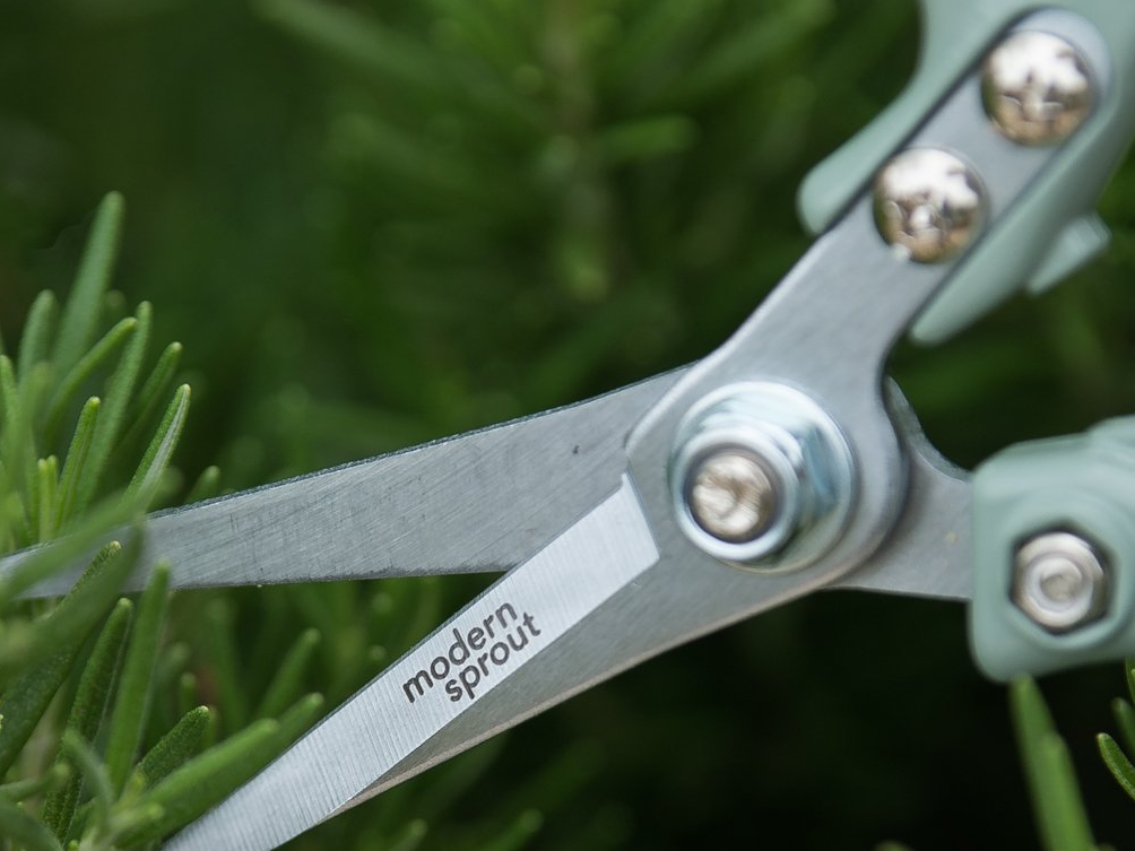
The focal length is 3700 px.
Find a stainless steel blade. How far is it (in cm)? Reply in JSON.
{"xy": [407, 503], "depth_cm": 25.5}
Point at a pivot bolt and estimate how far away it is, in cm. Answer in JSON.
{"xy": [761, 477], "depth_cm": 24.8}
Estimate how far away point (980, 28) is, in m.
0.246
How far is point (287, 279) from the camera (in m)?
0.336
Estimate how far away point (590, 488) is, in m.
0.256
